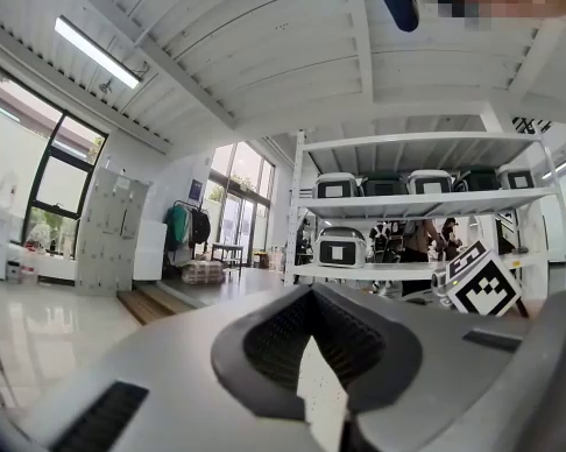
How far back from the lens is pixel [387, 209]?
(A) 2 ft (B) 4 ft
B
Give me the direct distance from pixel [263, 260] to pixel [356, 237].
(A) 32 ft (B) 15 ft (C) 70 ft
B
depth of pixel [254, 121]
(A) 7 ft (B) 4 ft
A
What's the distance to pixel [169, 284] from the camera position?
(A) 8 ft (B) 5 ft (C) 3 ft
A
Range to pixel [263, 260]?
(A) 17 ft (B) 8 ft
A
